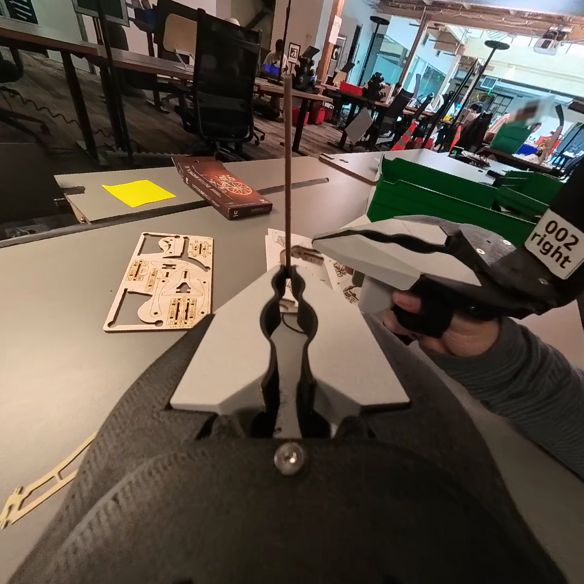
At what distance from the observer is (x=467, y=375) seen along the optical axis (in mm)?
220

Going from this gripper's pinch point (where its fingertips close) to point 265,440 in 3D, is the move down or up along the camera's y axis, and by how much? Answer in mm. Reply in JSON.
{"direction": "down", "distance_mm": 48}

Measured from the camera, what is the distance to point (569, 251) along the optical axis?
0.15 m

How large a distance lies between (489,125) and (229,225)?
202.00 inches

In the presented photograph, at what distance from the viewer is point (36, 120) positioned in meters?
2.02

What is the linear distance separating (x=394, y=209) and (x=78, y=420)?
52.0 cm

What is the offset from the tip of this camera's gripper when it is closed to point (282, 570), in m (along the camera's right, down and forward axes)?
(-0.002, 0.058, -0.115)

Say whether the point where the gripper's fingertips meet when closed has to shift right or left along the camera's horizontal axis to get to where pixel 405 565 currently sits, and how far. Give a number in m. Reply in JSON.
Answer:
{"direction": "right", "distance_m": 0.017}

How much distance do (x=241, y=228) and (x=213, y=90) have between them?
6.247 feet

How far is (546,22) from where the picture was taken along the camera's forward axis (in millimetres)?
4148

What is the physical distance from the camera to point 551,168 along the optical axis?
281.0 cm

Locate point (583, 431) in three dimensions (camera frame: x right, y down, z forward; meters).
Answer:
(0.241, 0.116, 0.203)

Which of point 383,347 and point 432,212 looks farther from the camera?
point 432,212

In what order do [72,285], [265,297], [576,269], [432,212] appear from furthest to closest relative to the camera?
[432,212] > [72,285] > [576,269] > [265,297]

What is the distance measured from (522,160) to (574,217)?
390.1cm

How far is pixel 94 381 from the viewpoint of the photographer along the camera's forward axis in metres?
0.19

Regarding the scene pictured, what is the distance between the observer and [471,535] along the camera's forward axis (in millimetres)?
41

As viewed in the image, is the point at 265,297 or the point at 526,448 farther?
the point at 526,448

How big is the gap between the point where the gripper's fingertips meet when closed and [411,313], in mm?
92

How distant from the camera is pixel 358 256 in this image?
14.6 cm

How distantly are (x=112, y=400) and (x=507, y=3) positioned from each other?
23.266ft

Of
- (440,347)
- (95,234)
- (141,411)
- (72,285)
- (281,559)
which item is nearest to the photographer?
(281,559)

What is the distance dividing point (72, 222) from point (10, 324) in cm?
21.2

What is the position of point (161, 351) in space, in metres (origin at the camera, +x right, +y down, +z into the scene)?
(-0.115, 0.053, 0.217)

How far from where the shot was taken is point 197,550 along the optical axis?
3.9 centimetres

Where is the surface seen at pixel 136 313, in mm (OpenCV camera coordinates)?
(-152, 21, 239)
